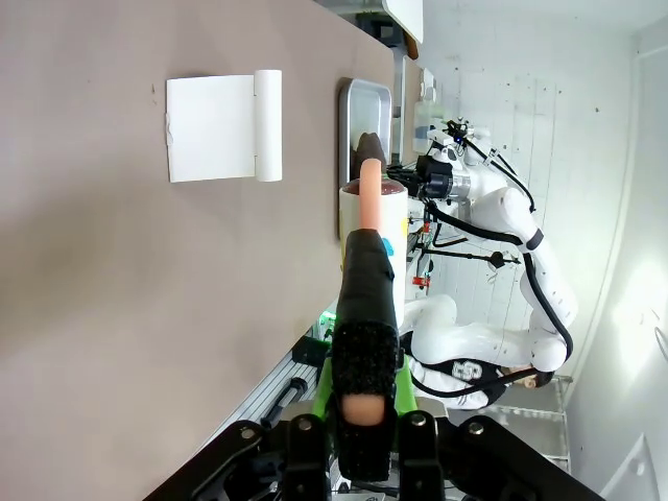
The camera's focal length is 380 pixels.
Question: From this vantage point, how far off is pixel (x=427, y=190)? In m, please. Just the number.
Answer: 0.762

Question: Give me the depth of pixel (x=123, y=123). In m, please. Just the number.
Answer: 0.272

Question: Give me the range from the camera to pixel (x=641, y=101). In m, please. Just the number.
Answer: 2.640

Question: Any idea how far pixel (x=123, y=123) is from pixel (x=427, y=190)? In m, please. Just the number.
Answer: 0.614

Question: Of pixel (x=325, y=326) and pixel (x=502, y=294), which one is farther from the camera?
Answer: pixel (x=502, y=294)

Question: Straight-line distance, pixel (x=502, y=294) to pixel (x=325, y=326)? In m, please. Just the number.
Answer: 3.474

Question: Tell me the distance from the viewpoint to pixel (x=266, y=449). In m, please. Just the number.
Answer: 0.094

